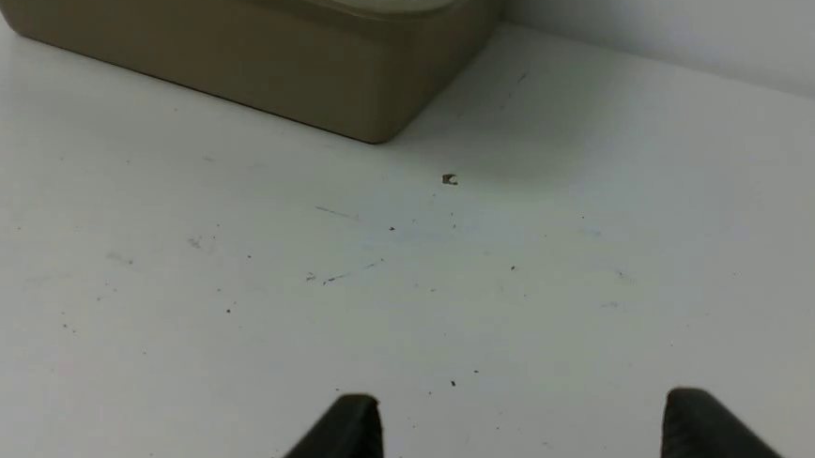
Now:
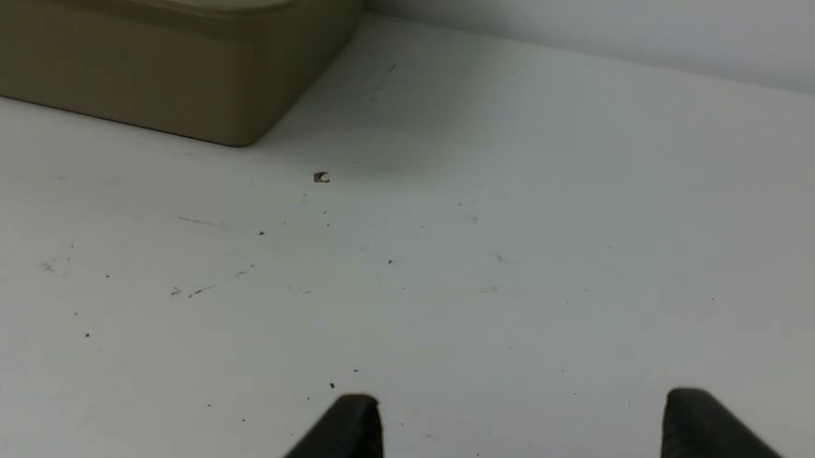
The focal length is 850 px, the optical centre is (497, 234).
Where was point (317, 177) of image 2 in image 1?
[446, 179]
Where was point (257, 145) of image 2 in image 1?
[391, 144]
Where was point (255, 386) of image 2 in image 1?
[379, 377]
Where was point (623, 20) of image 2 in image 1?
[760, 44]
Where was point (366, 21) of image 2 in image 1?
[499, 29]
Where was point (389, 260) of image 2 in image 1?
[512, 267]
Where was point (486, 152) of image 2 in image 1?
[612, 168]
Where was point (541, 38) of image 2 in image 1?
[672, 58]
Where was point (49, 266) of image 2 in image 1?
[195, 242]
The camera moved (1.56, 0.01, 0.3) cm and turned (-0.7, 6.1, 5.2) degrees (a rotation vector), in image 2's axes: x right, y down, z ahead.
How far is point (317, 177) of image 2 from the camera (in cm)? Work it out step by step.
In image 1: (446, 179)
Lens distortion: small
With the camera's turn undone = (446, 179) rotated by (0.7, -6.1, -5.2) degrees = (349, 177)
Parallax in x = 349 − 317 = 32 px
Pixels from centre = 349 − 497 = -148 px
Depth = (focal length × move right − pixels from centre × move ahead) / parallax = (850 × 1.56 − (-148) × 0.3) / 32 = (1326 − (-44.4)) / 32 = 1370.4 / 32 = 42.8 cm
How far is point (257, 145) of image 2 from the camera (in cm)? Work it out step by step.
In image 1: (391, 144)
Lens distortion: small
With the camera's turn undone = (391, 144) rotated by (0.7, -6.1, -5.2) degrees = (289, 146)
Parallax in x = 289 − 257 = 32 px
Pixels from centre = 289 − 497 = -208 px
Depth = (focal length × move right − pixels from centre × move ahead) / parallax = (850 × 1.56 − (-208) × 0.3) / 32 = (1326 − (-62.4)) / 32 = 1388.4 / 32 = 43.4 cm
